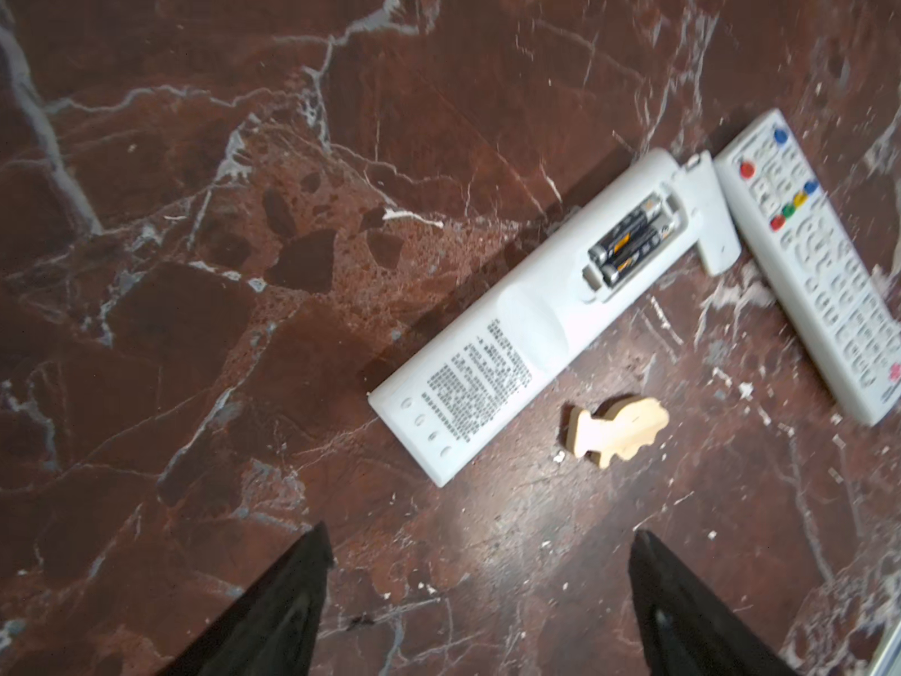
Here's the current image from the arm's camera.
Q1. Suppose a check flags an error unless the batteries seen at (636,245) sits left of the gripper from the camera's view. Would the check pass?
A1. no

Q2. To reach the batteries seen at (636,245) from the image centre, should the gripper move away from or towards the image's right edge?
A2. towards

